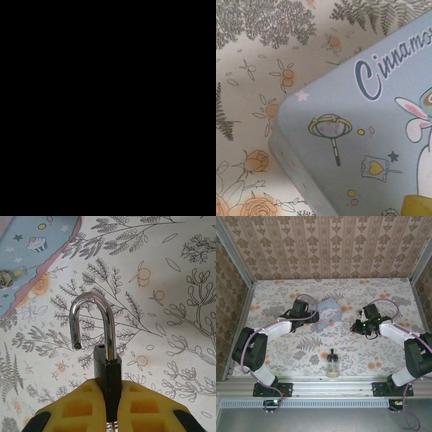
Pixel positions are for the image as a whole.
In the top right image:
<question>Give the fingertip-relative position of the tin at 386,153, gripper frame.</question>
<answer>4.2 cm right; 1.4 cm up; 2.4 cm forward.</answer>
